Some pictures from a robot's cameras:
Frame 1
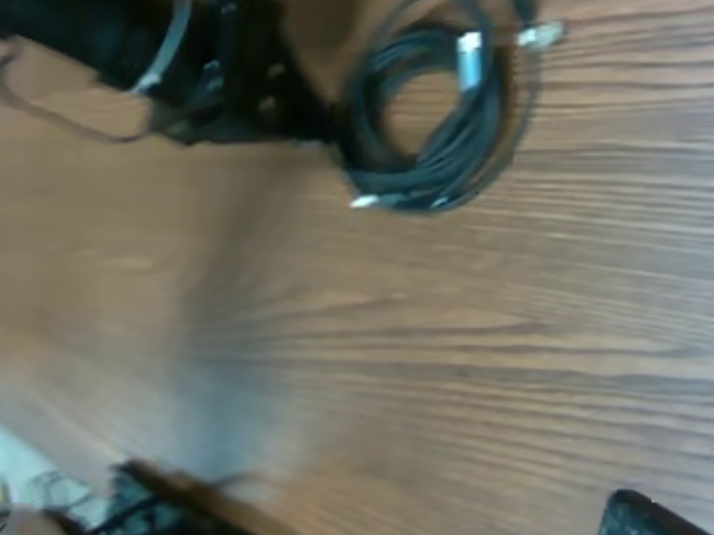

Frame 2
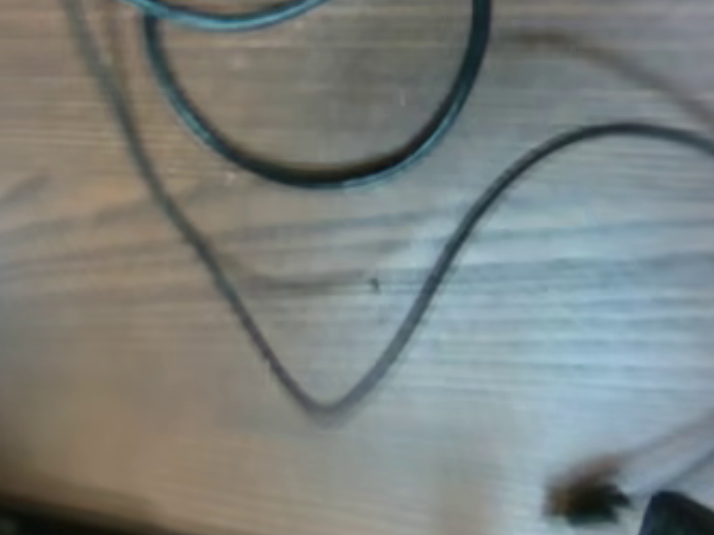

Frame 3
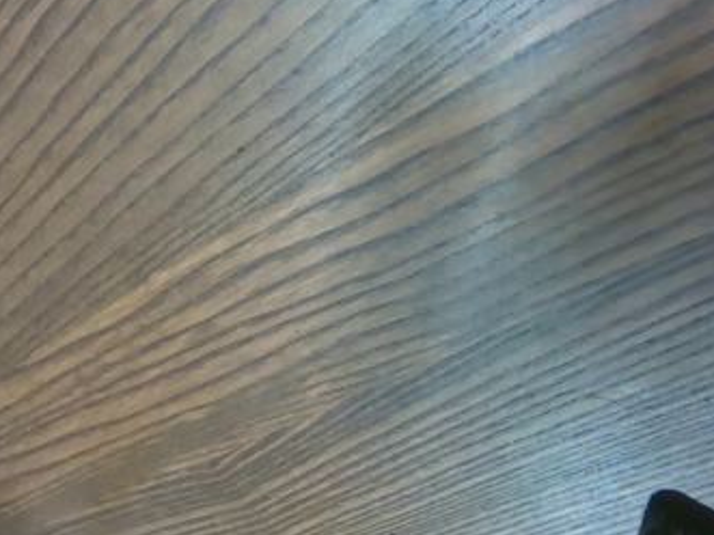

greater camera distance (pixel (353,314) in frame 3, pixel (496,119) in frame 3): pixel (353,314) in frame 3
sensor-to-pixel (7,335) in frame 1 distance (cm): 86
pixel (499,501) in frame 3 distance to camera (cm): 24
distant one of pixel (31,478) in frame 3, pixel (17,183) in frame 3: pixel (31,478) in frame 3
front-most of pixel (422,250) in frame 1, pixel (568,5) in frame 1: pixel (568,5) in frame 1
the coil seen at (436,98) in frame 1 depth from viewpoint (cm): 41
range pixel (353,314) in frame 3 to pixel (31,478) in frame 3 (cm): 18
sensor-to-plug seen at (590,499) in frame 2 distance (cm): 28
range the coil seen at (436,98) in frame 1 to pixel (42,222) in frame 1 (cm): 55
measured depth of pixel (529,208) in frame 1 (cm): 38
